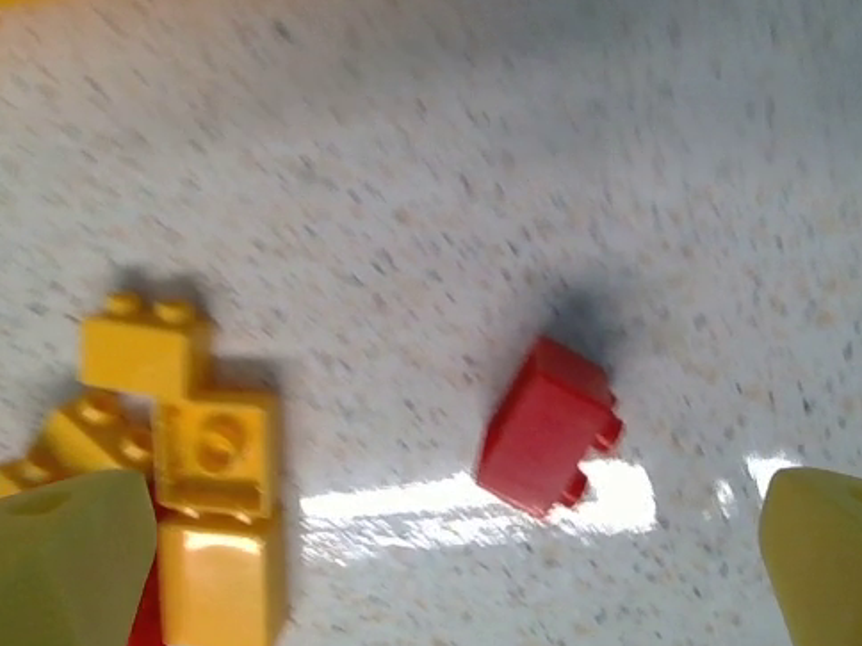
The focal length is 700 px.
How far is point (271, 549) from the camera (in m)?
0.19
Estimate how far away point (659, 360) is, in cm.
18.0
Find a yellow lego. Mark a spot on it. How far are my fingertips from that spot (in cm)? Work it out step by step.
Where the fingertips would meet: pixel (454, 504), depth ≈ 9.3 cm
Yellow lego: pixel (221, 563), depth ≈ 19.2 cm
Ahead = object depth − fingertip depth = 19.2 − 9.3 = 9.9 cm
Right of the fingertips ≈ -6.3 cm
Down from the fingertips ≈ 5.4 cm
Straight-line distance = √(ahead² + right² + down²) = √(9.9² + (-6.3)² + 5.4²) = 12.9 cm
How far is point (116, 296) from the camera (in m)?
0.19
